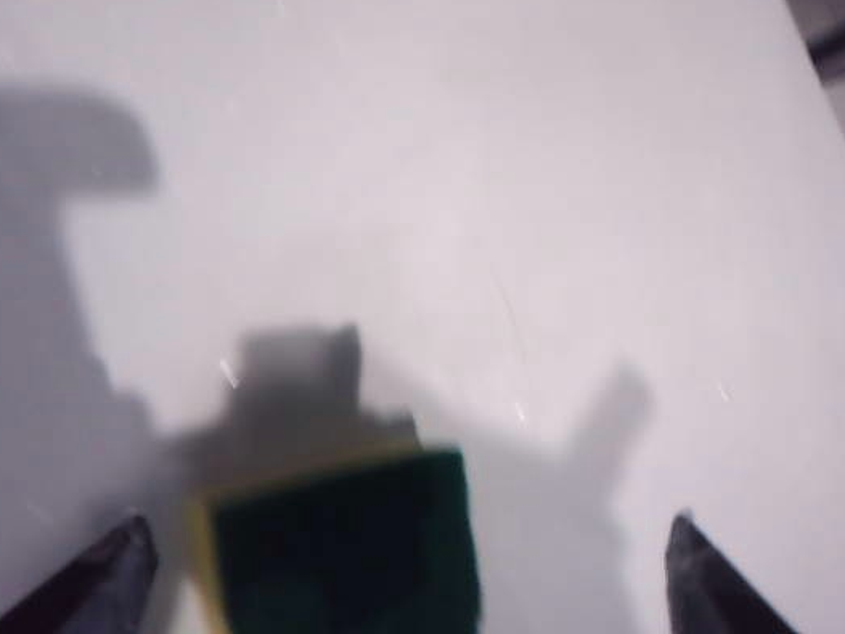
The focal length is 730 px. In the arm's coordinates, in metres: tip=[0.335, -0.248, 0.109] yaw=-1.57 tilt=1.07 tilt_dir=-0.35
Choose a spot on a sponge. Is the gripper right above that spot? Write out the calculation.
Sponge: at (344, 554)
Going straight down, the gripper lands at: (219, 566)
Error right in the picture ~ 0.029 m
Error up in the picture ~ 0.004 m
Picture right, in the arm's axes = (cos(yaw), sin(yaw)) = (cos(-1.57), sin(-1.57)) = (0.001, -1.000)
Picture up, in the arm's axes = (-sin(yaw), cos(yaw)) = (1.000, 0.001)
Move = error right * picture right + error up * picture up = 0.029 * (0.001, -1.000) + 0.004 * (1.000, 0.001) = (0.004, -0.029) m
Goal = tip + move = (0.335, -0.248) + (0.004, -0.029) = (0.339, -0.277) m
Distance to move = sqrt(0.004**2 + (-0.029)**2) = 0.029 m
Lined up (within 0.02 m)? 0.029 >= 0.02, so no
